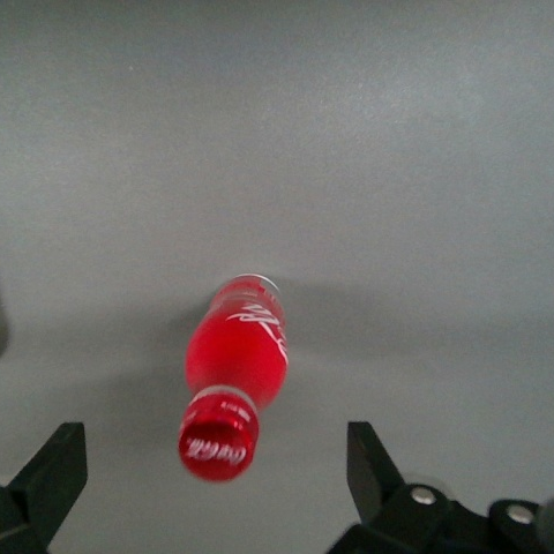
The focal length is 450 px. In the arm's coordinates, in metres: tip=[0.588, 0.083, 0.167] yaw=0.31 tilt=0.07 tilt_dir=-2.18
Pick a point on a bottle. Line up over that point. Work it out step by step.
Bottle: at (237, 347)
Going straight down, the gripper lands at: (211, 430)
Error right in the image ≈ 0.006 m
Error up in the image ≈ 0.014 m
Image right, in the arm's axes = (cos(yaw), sin(yaw)) = (cos(0.31), sin(0.31)) = (0.952, 0.305)
Image up, in the arm's axes = (-sin(yaw), cos(yaw)) = (-0.305, 0.952)
Move = error right × image right + error up × image up = 0.006 × (0.952, 0.305) + 0.014 × (-0.305, 0.952) = (0.001, 0.015) m
Goal = tip + move = (0.588, 0.083) + (0.001, 0.015) = (0.589, 0.098) m
Length of the move = √(0.001² + 0.015²) = 0.015 m
Lined up to begin with (within 0.02 m)? 0.015 < 0.02, so yes
